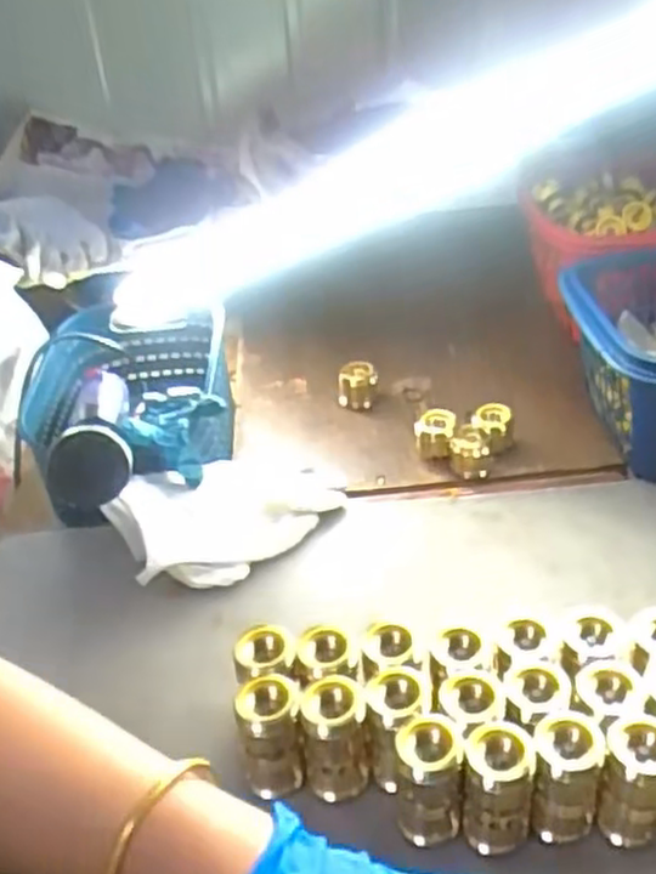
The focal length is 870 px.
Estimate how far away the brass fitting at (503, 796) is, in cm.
41.2
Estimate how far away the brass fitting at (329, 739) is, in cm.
44.0
